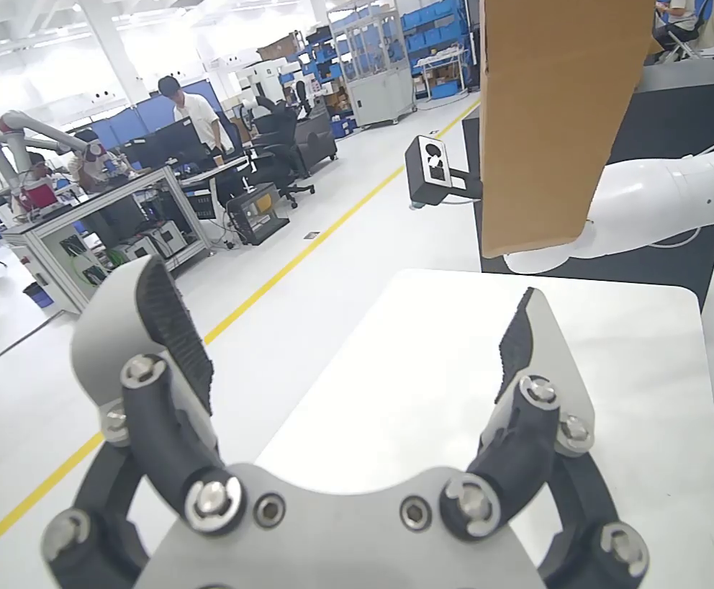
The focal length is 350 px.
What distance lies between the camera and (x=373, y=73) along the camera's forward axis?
18.911ft

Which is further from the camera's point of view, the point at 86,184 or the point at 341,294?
the point at 86,184

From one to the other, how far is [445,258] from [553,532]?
1786 millimetres

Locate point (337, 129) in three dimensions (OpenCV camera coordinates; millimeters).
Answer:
(-379, -3210, 6461)

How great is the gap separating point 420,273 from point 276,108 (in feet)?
12.726

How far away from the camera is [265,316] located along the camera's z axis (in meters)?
2.131

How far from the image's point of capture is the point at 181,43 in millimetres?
6930

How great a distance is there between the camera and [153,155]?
9.635ft

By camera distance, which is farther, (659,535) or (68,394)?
(68,394)

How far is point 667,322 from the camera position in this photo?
0.569 m

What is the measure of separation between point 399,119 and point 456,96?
1428mm

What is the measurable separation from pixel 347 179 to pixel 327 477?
12.451 ft

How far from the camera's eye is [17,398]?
2.193 metres

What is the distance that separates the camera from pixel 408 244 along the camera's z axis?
235.4cm

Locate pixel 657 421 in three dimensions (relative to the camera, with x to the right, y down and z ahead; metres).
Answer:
(0.401, 0.170, 0.461)

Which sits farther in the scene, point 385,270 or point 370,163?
point 370,163

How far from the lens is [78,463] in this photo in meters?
1.586

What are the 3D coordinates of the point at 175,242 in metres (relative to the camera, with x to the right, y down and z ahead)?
(-1.623, -0.462, 2.958)

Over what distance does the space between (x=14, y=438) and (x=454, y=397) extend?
2628 millimetres

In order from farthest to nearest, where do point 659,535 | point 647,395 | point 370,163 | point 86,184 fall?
point 370,163 > point 86,184 > point 647,395 > point 659,535

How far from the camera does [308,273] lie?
2.405 metres

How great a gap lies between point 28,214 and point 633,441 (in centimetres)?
363.3

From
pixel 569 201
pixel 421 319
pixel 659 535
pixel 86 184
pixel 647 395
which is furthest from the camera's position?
pixel 86 184
